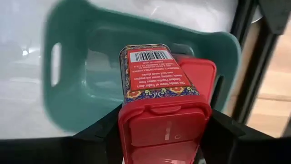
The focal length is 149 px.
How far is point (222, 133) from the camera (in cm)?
6.7
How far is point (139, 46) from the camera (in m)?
0.124
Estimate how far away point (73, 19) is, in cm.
16.1
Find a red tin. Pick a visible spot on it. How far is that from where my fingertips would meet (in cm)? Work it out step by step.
Where the fingertips would meet: pixel (162, 107), depth ≈ 10.9 cm
Red tin: pixel (159, 98), depth ≈ 7.2 cm
Ahead = object depth - fingertip depth = 7.2 - 10.9 = -3.7 cm
Right of the fingertips ≈ -0.5 cm
Down from the fingertips ≈ -1.1 cm
Total distance = √(ahead² + right² + down²) = √((-3.7)² + (-0.5)² + (-1.1)²) = 3.9 cm
